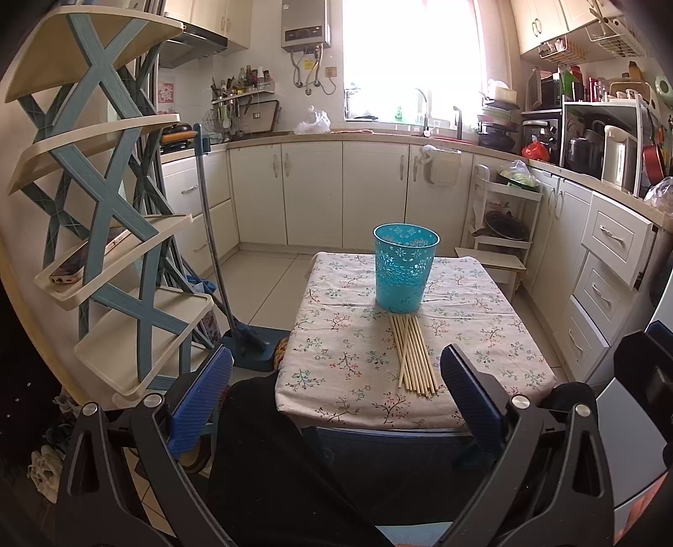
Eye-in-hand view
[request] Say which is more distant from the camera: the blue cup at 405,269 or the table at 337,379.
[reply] blue cup
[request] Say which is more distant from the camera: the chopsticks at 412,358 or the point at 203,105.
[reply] point at 203,105
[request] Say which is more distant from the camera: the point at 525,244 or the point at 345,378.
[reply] point at 525,244
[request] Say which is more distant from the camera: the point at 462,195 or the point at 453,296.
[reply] point at 462,195
